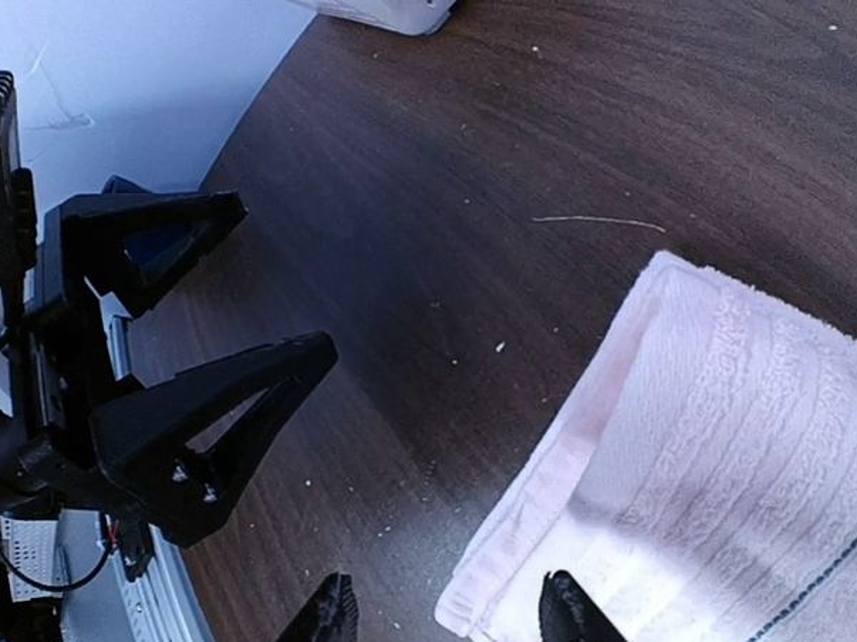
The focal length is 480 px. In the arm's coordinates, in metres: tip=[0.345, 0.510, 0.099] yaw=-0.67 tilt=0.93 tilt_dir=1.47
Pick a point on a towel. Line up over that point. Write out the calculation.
Towel: pixel (722, 583)
Where the gripper would land: (560, 558)
Offset right in the image ≈ 0.051 m
Offset up in the image ≈ -0.009 m
Image right, in the arm's axes = (cos(yaw), sin(yaw)) = (cos(-0.67), sin(-0.67)) = (0.784, -0.621)
Image up, in the arm's axes = (-sin(yaw), cos(yaw)) = (0.621, 0.784)
Move = offset right × image right + offset up × image up = 0.051 × (0.784, -0.621) + (-0.009) × (0.621, 0.784) = (0.034, -0.039) m
Goal = tip + move = (0.345, 0.510) + (0.034, -0.039) = (0.379, 0.471) m
Distance to move = √(0.034² + (-0.039)²) = 0.052 m
Already lined up (within 0.02 m)? 0.052 ≥ 0.02, so no
